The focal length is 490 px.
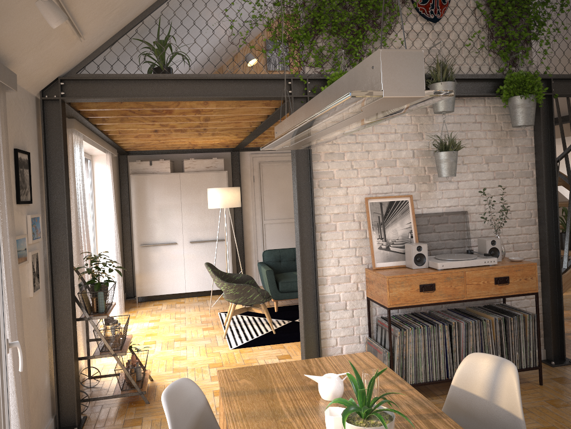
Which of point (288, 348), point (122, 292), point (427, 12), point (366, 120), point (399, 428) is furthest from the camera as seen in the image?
point (122, 292)

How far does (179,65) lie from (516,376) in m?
5.14

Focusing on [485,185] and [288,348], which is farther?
[288,348]

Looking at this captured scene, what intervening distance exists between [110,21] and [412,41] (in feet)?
7.90

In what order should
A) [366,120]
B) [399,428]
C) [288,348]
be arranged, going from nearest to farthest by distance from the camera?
[366,120], [399,428], [288,348]

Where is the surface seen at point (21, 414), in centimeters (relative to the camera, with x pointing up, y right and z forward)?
(-118, -141, 264)

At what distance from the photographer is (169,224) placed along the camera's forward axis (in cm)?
779

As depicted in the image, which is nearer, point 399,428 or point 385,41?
point 399,428

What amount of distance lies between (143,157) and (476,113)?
18.6ft

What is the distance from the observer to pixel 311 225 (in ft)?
12.9

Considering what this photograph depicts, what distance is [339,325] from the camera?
13.2 ft

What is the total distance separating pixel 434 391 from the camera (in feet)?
12.7

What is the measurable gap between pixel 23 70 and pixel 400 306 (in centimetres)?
297

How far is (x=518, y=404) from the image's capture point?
6.82 feet

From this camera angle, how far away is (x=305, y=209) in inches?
154

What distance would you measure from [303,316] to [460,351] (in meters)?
1.23

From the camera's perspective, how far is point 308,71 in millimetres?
3952

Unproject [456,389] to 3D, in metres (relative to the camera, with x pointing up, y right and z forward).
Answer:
(-0.92, 0.81, 2.32)

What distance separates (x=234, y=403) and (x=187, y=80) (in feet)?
8.10

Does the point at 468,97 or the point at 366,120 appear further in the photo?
the point at 468,97

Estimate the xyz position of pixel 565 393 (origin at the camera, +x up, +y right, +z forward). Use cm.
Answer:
(-150, 210, 371)

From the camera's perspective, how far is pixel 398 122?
4.13m

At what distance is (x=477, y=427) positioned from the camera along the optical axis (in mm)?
2247
